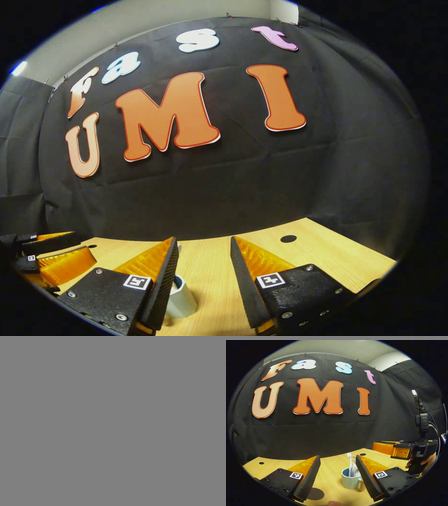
* **viewer distance to point column 114, row 254:** 379 mm
* **viewer distance to point column 310, row 221:** 479 mm
* **viewer distance to point column 169, row 143:** 487 mm
* **viewer distance to point column 289, row 232:** 449 mm
